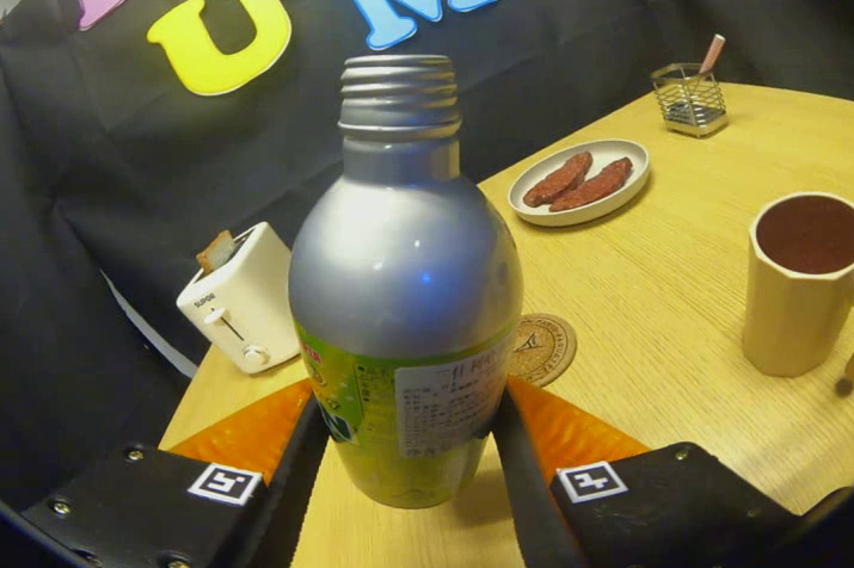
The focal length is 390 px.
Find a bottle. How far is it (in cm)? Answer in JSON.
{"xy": [404, 282], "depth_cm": 7.9}
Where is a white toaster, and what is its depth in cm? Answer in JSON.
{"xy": [240, 297], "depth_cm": 40.6}
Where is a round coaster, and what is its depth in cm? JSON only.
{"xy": [545, 349], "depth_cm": 28.8}
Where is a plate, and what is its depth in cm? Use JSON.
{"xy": [620, 197], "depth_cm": 40.0}
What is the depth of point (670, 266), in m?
0.29
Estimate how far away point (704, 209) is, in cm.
33.4
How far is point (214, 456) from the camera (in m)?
0.08
